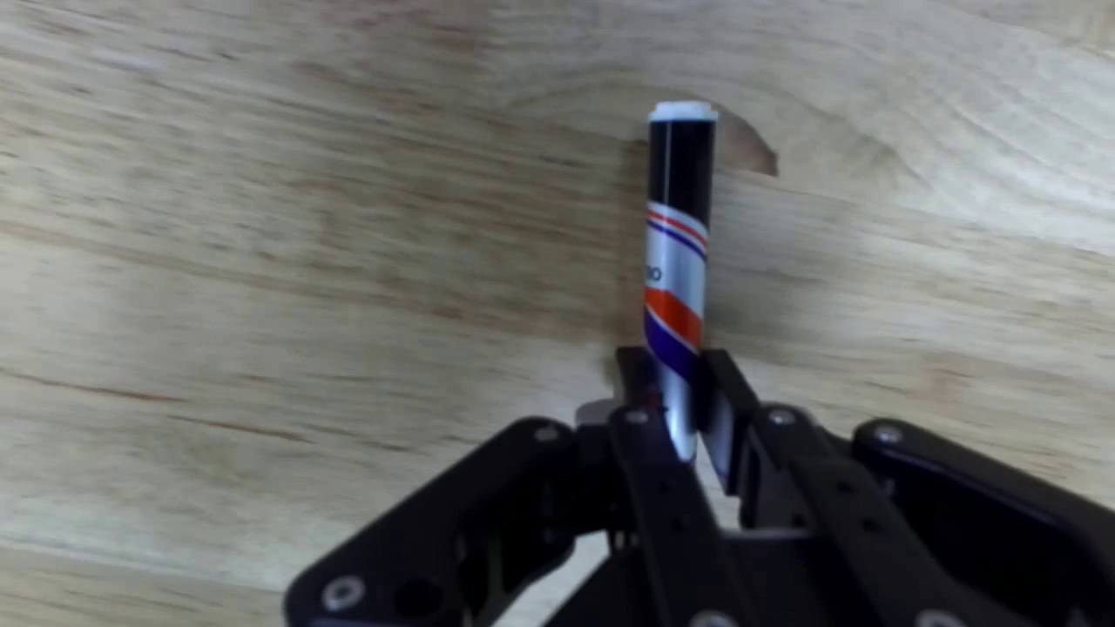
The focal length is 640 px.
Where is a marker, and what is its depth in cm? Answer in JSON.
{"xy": [683, 120], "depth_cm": 15.0}
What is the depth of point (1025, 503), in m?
0.100
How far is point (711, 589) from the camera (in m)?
0.075
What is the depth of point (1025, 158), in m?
0.175
